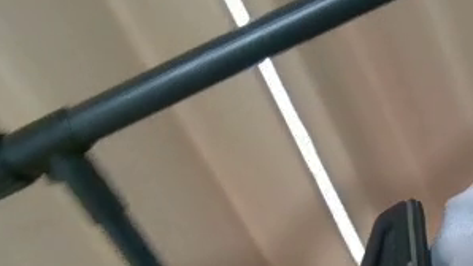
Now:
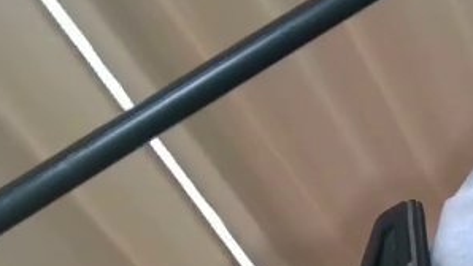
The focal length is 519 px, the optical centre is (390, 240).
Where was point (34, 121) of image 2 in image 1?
[147, 17]
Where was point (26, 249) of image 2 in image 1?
[122, 148]
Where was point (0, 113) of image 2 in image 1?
[117, 4]
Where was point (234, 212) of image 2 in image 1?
[327, 142]
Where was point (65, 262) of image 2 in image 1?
[158, 166]
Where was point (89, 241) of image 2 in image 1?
[183, 149]
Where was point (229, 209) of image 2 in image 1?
[323, 138]
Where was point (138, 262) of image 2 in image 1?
[227, 178]
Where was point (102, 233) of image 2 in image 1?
[197, 143]
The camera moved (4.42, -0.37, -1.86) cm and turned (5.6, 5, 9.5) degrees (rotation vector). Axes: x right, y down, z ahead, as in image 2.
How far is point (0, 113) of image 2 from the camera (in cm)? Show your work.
Same point in image 1: (117, 4)
Lens distortion: small
Corrected for the turn = (117, 4) rotated by (-5.6, -5, -9.5) degrees = (35, 104)
Disparity in x = 35 − 0 = 35 px
Pixels from centre = 35 − 390 = -355 px
Depth = (focal length × move right − pixels from centre × move ahead) ÷ disparity = (519 × 4.42 − (-355) × (-1.86)) ÷ 35 = (2293.98 − 660.3) ÷ 35 = 1633.68 ÷ 35 = 46.7 cm
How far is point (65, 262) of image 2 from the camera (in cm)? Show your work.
Same point in image 1: (158, 166)
Lens distortion: small
Corrected for the turn = (158, 166) rotated by (-5.6, -5, -9.5) degrees = (98, 259)
Disparity in x = 98 − 65 = 33 px
Pixels from centre = 98 − 390 = -292 px
Depth = (focal length × move right − pixels from centre × move ahead) ÷ disparity = (519 × 4.42 − (-292) × (-1.86)) ÷ 33 = (2293.98 − 543.12) ÷ 33 = 1750.86 ÷ 33 = 53.1 cm
